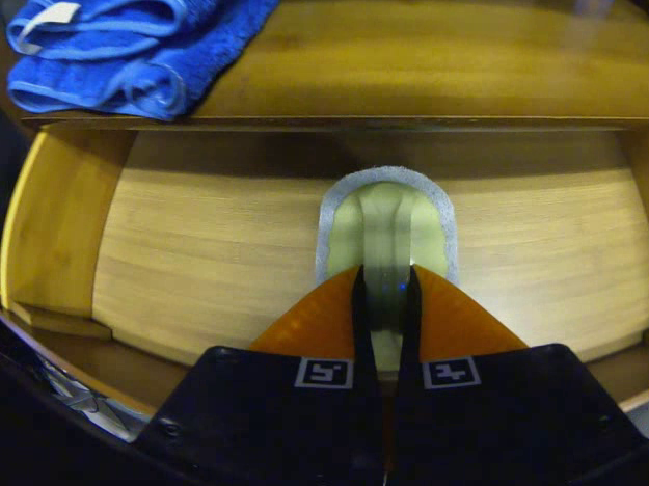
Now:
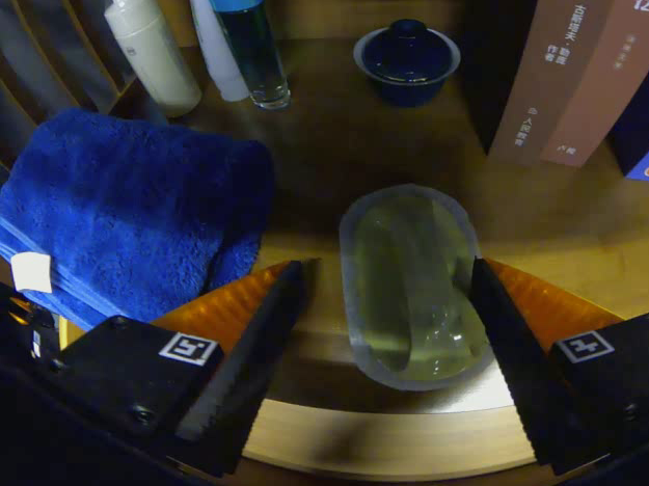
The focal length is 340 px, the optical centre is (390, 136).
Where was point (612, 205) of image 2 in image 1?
[572, 1]
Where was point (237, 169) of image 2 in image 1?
out of view
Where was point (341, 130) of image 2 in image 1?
out of view
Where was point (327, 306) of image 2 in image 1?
[340, 32]
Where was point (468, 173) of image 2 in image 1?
out of view
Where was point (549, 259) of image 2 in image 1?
[527, 15]
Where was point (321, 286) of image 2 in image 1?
[334, 22]
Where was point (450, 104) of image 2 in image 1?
out of view
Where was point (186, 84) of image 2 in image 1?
out of view
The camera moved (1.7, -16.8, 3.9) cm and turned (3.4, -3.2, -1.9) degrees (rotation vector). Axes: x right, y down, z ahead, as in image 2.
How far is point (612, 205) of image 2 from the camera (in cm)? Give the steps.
Match in image 1: (572, 1)
Lens distortion: too large to triangulate
Depth by eye ~ 19.8 cm
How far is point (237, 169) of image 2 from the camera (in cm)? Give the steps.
Match in image 1: out of view, so can't triangulate
Depth by eye ~ 16.4 cm
